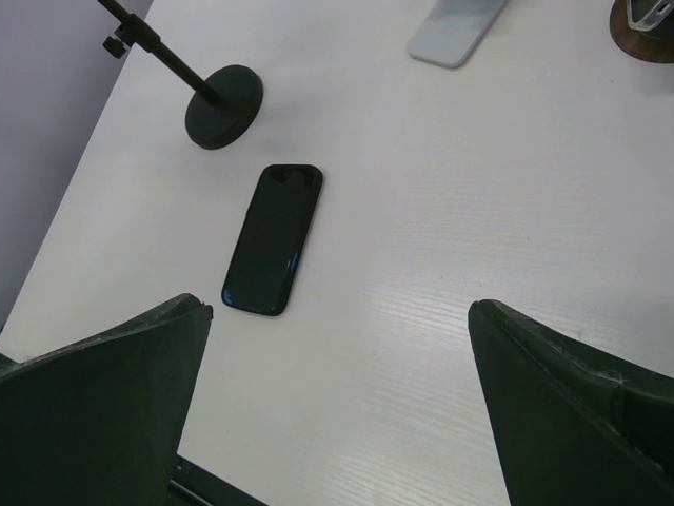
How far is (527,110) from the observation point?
366 mm

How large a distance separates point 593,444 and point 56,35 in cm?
86.9

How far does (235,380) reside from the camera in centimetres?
41.9

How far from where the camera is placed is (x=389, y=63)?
0.45 meters

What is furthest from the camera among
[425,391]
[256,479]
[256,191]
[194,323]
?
[256,191]

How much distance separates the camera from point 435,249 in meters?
0.36

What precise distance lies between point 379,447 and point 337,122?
305 mm

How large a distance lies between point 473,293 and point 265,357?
0.630 feet

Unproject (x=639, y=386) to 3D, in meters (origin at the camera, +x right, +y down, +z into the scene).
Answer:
(0.052, 0.023, 0.076)

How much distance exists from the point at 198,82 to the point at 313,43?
0.454 ft

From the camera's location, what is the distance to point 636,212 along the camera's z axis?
0.988 ft

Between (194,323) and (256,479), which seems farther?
(256,479)

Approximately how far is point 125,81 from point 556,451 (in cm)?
79.1

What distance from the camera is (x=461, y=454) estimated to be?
306 millimetres

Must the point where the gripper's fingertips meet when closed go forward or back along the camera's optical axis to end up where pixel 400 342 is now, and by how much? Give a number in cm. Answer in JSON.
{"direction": "forward", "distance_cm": 20.4}

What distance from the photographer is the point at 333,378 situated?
37.2cm

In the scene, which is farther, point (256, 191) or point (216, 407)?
point (256, 191)

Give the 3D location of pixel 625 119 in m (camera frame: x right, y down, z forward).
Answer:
(0.211, -0.097, 0.325)

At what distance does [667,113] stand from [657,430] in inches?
13.27

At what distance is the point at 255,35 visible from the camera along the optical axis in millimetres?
584

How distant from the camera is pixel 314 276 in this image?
1.357ft

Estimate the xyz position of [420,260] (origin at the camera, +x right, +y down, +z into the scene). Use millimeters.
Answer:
(68, 6, 367)

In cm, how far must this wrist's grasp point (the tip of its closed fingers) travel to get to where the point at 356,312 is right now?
23.4

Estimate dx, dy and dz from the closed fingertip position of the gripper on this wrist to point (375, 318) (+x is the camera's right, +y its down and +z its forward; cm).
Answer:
(3.1, 3.6, 22.1)

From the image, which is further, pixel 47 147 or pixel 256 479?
pixel 47 147

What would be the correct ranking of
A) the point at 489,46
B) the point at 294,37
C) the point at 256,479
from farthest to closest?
the point at 294,37 → the point at 489,46 → the point at 256,479

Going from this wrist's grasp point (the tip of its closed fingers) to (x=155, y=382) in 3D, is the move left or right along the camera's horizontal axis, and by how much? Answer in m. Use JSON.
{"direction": "left", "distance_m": 0.044}
